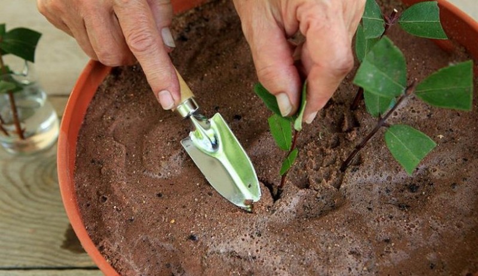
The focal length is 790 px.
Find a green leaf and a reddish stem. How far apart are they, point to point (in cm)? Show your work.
Green leaf: at (383, 70), depth ≈ 47.0 cm
Reddish stem: at (387, 26), depth ≈ 60.2 cm
Gap across the image ≈ 5.2 cm
Depth gap = 60.2 - 47.0 = 13.2 cm
Distance = √(gap across the image² + depth gap²) = √(5.2² + 13.2²) = 14.2 cm
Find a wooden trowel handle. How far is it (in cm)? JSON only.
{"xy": [185, 99], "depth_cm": 57.0}
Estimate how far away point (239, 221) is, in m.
0.56
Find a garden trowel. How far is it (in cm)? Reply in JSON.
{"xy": [218, 153], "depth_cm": 58.3}
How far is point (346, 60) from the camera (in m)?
0.48
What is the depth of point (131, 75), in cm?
64.0
